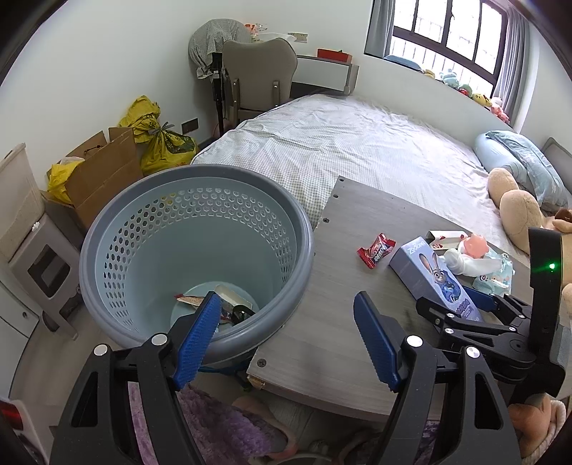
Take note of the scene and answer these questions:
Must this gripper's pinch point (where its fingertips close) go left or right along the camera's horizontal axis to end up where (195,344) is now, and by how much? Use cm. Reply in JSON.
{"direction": "left", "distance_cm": 3.9}

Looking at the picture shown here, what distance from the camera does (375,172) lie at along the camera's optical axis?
550 millimetres

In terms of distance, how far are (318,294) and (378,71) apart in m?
1.788

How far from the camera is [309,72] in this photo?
1056 mm

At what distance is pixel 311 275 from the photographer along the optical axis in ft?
0.714

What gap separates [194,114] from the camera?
1.323m

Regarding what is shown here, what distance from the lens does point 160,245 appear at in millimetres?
317

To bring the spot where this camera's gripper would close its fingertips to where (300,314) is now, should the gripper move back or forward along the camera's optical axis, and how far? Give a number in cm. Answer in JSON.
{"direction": "forward", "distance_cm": 5.9}

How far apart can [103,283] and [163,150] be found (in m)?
1.145

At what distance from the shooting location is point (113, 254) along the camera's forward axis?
0.218 m

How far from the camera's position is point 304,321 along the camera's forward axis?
18.5cm

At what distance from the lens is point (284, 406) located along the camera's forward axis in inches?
22.74

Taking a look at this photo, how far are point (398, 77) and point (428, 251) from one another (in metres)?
1.705

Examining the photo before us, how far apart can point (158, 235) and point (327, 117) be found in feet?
2.814

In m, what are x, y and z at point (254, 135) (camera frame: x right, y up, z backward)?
(-0.103, 0.343, -0.626)

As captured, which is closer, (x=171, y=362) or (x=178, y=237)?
(x=171, y=362)

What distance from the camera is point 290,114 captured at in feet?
2.670

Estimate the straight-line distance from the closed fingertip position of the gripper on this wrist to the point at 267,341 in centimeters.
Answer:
6.3

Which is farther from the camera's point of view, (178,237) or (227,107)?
(227,107)

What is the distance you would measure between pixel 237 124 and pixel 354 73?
87.7cm

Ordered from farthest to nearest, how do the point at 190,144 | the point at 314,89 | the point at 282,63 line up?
1. the point at 314,89
2. the point at 190,144
3. the point at 282,63

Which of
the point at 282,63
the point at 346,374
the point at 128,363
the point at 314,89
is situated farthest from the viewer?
the point at 314,89

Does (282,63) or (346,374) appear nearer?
(346,374)

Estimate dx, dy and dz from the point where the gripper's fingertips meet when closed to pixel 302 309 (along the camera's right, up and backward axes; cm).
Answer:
(1.4, -2.4, -6.3)

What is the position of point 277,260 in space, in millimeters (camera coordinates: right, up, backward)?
(-13, -23, -306)

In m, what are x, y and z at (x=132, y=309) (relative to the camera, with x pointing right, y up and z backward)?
(-0.204, -0.086, -0.228)

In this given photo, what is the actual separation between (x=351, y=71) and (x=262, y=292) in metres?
1.334
